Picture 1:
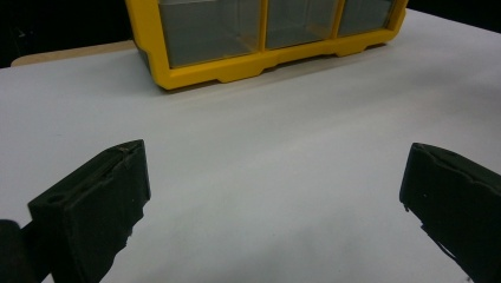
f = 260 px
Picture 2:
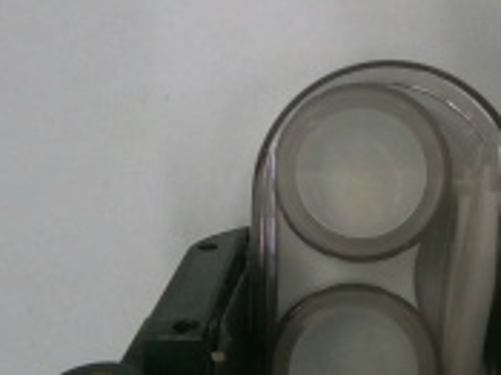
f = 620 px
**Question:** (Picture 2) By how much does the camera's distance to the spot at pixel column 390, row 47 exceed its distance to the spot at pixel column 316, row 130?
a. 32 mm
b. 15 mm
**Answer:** a

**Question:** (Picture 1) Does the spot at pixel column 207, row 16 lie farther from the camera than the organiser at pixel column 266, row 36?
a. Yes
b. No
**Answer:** b

